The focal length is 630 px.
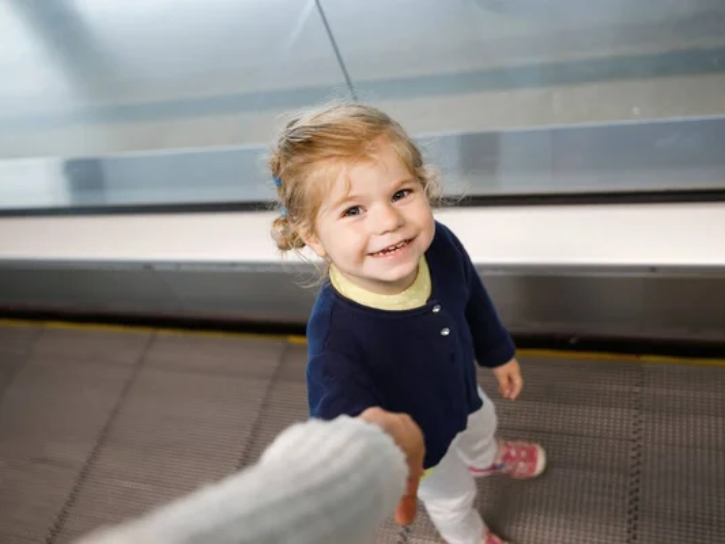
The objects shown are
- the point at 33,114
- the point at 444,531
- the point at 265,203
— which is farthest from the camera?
the point at 33,114

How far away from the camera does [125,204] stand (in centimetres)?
199

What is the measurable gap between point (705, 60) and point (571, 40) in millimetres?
322

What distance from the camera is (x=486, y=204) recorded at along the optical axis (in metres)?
1.62

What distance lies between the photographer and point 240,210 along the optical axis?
6.09ft

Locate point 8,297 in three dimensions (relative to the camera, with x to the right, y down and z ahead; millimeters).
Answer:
(-1272, 91, 2313)

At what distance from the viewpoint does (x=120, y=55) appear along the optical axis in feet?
7.00

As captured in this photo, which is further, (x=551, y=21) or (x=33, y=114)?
(x=33, y=114)

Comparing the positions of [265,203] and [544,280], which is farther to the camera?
[265,203]

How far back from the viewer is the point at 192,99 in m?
2.02

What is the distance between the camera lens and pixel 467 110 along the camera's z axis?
1707 millimetres

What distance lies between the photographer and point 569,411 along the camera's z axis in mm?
1588

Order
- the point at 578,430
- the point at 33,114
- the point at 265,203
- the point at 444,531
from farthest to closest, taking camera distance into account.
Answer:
the point at 33,114 > the point at 265,203 > the point at 578,430 > the point at 444,531

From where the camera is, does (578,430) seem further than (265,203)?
No

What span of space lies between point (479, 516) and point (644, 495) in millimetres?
378

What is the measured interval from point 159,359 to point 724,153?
1.72m

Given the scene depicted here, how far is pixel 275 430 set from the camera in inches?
70.0

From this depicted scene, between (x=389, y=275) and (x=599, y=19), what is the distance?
115 cm

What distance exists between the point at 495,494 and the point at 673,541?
15.0 inches

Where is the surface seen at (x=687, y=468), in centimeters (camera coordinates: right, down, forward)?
(73, 44, 141)

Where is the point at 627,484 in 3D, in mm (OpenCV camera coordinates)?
(600, 481, 1415)

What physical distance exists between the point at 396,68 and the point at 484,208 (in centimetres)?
47

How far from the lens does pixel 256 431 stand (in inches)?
70.3
